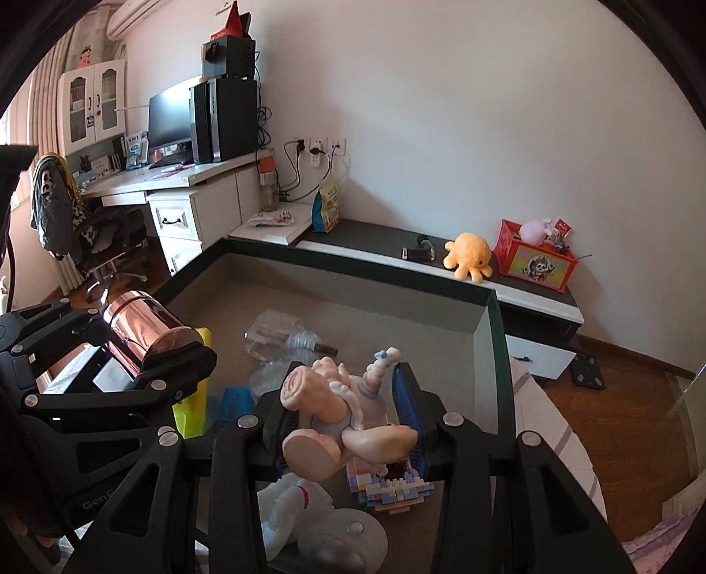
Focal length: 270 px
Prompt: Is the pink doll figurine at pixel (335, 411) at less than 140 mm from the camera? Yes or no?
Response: Yes.

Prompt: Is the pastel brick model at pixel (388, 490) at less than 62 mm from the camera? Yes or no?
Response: No.

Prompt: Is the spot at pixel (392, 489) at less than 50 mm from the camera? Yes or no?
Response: No.

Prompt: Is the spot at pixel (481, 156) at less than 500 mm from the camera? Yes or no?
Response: No.

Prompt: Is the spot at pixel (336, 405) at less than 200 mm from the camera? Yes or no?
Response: Yes.

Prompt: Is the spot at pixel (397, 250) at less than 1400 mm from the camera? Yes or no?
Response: Yes.

